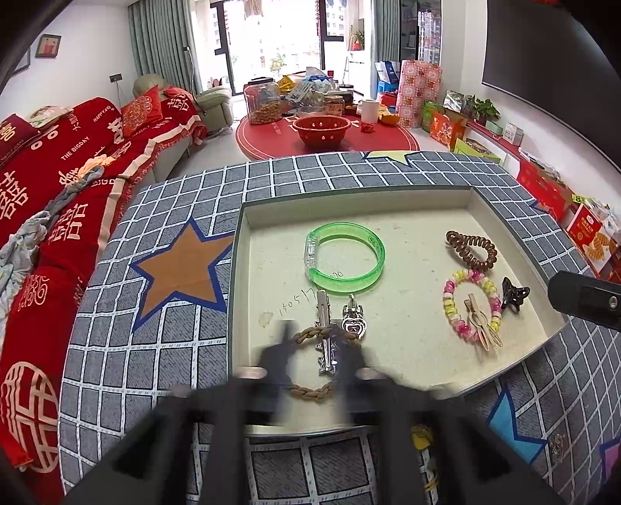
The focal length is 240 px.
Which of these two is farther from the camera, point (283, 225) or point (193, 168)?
point (193, 168)

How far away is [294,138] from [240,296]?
725 mm

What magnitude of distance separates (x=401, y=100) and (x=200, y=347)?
260.6cm

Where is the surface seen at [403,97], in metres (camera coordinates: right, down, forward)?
(0.895, -1.674, 1.826)

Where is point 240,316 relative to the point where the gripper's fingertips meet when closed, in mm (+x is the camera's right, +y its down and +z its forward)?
(-54, 3, 40)

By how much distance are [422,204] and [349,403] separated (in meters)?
0.253

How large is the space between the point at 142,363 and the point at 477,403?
10.83 inches

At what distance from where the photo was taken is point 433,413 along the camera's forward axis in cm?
5.7

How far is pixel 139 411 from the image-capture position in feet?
0.424

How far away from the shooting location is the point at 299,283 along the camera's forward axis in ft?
0.670

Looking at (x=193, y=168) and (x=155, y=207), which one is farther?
(x=193, y=168)

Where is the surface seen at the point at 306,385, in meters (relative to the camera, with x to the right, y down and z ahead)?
(-0.005, 0.081, 0.148)

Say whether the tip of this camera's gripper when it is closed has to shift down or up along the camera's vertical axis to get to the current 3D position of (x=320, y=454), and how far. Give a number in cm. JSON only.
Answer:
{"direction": "down", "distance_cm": 8.6}

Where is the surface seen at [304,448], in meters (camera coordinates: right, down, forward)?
(-0.006, 0.117, 0.122)

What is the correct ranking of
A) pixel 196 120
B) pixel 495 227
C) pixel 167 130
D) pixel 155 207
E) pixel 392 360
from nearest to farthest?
pixel 392 360, pixel 495 227, pixel 155 207, pixel 167 130, pixel 196 120

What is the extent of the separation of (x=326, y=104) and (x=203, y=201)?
86.0 cm

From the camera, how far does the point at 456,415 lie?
2.08 inches

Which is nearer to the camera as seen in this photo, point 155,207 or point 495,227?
point 495,227

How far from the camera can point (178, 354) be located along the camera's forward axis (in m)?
0.165

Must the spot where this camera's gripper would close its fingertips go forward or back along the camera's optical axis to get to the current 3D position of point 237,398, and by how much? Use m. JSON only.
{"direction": "back", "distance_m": 0.066}

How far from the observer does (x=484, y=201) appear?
23.4 centimetres

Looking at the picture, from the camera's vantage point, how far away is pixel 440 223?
24.9cm

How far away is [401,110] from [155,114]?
7.320 ft

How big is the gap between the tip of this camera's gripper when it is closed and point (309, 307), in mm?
58

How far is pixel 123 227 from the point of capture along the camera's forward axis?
28.2 centimetres

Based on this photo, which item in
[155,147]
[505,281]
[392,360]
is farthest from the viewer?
[155,147]

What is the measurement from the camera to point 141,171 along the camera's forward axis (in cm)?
88.1
